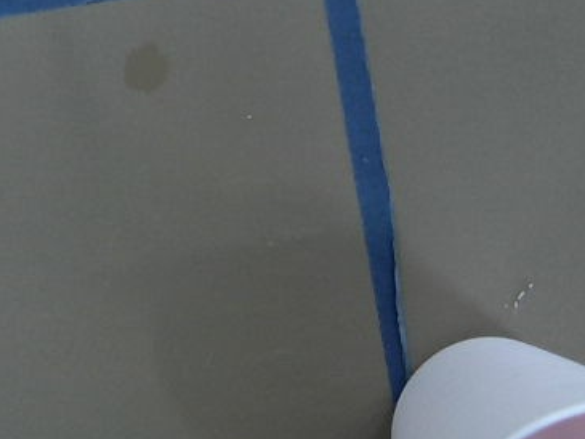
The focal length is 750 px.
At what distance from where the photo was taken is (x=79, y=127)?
0.707 feet

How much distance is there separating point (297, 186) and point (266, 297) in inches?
1.34

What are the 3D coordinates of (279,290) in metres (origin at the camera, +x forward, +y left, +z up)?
(0.223, 0.004, -0.021)

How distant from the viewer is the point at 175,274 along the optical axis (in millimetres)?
221

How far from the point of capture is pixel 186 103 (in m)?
0.216

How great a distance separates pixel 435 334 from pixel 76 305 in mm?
106

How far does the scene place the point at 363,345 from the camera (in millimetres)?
226

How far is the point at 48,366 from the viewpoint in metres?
0.222

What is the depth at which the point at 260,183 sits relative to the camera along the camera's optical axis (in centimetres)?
22.0

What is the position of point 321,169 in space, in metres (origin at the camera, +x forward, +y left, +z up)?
(0.220, -0.009, 0.015)

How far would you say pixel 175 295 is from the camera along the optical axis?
0.222 m

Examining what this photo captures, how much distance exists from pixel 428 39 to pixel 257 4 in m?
0.052

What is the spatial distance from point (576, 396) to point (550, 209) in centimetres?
8.6

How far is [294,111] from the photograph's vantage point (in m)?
0.218

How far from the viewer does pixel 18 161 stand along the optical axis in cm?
21.6

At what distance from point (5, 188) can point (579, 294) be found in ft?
0.569

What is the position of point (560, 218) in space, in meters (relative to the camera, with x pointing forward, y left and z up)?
(0.225, -0.081, 0.000)

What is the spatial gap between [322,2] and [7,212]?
11.0 cm
